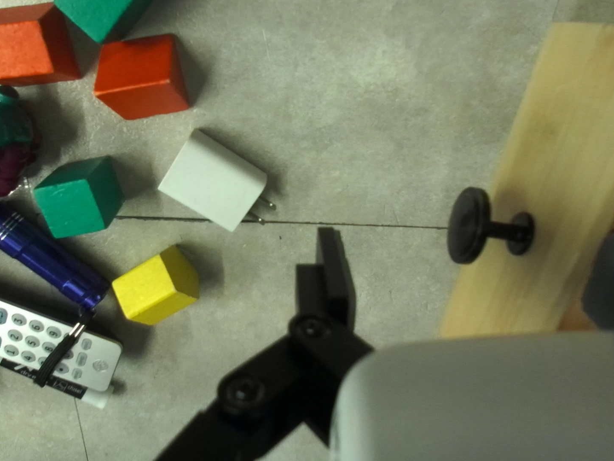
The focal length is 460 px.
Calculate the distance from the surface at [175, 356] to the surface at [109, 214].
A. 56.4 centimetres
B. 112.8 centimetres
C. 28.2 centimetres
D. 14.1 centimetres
D.
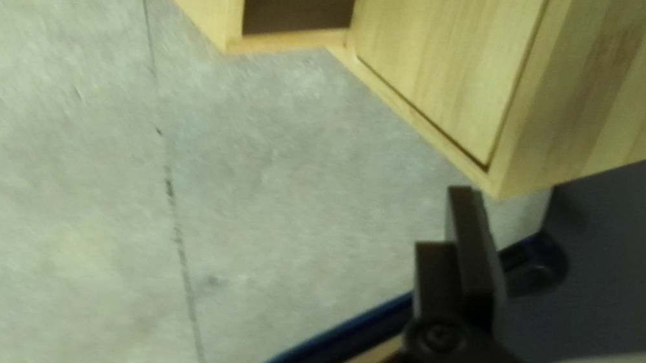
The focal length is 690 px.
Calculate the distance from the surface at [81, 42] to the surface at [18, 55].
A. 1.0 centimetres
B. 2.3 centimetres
B.
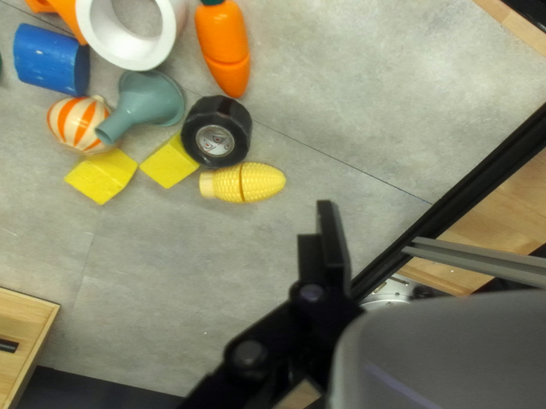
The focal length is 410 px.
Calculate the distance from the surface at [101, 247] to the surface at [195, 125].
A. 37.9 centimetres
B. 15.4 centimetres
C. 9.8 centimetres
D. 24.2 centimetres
D.
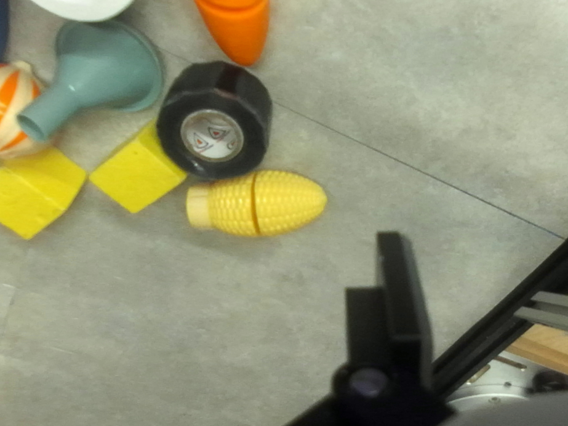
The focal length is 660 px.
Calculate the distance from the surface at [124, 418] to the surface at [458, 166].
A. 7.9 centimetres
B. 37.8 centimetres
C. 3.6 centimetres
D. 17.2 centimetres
B.
